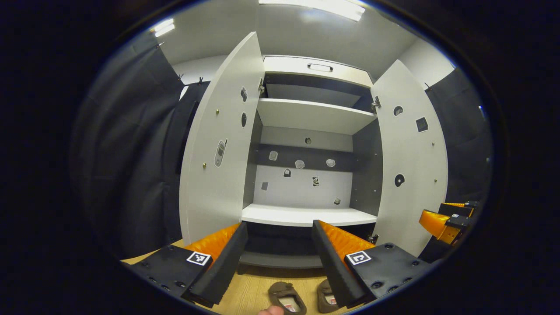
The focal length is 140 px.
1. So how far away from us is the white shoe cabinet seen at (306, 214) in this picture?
49.8 centimetres
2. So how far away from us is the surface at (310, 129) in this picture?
74.1 centimetres
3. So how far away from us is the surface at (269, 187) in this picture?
71.1 centimetres
